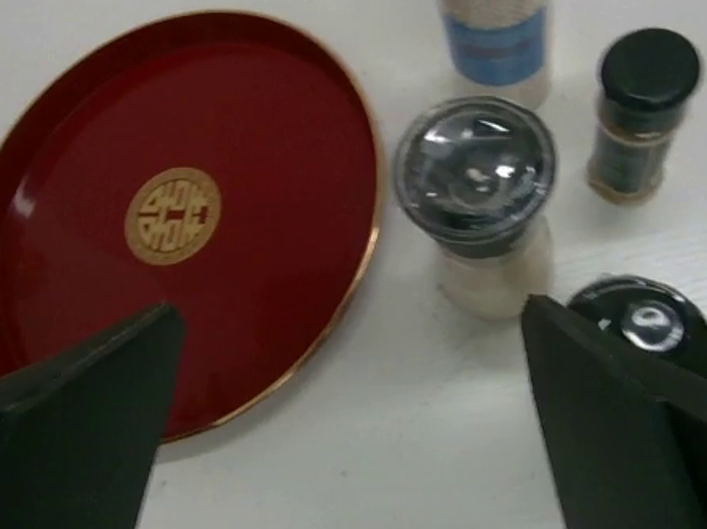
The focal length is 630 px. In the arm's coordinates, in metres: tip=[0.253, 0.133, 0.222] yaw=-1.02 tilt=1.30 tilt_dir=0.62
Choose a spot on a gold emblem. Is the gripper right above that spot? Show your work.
Gold emblem: at (173, 211)
Where the gripper would land: (470, 423)
Gap right in the picture ≈ -0.187 m
Gap up in the picture ≈ 0.145 m
Picture right, in the arm's axes = (cos(yaw), sin(yaw)) = (cos(-1.02), sin(-1.02)) = (0.523, -0.852)
Picture up, in the arm's axes = (-sin(yaw), cos(yaw)) = (0.852, 0.523)
Move = gap right × picture right + gap up × picture up = -0.187 × (0.523, -0.852) + 0.145 × (0.852, 0.523) = (0.026, 0.235) m
Goal = tip + move = (0.253, 0.133) + (0.026, 0.235) = (0.279, 0.368) m
Distance to move = √(0.026² + 0.235²) = 0.236 m
Lined up (within 0.02 m)? 0.236 ≥ 0.02, so no
